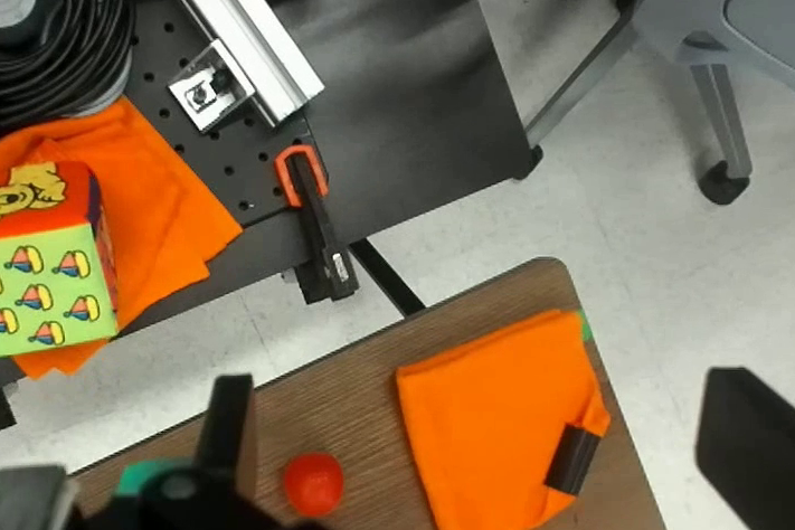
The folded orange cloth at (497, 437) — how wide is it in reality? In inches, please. 6.2 inches
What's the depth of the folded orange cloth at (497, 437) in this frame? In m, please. 0.614 meters
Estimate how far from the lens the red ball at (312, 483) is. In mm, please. 574 millimeters
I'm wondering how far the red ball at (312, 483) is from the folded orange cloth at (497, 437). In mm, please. 145 millimeters
